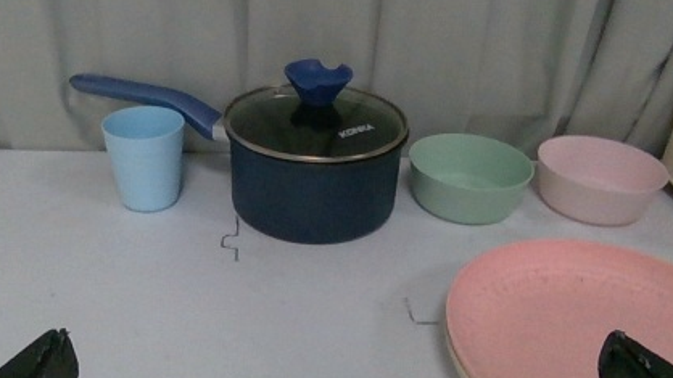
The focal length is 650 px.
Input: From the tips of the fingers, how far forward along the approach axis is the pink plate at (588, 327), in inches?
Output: 11.2in.
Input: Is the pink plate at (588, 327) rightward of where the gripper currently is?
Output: Yes.
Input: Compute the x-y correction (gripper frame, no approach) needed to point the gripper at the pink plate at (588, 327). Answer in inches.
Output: 9.1in to the right; 9.8in down.
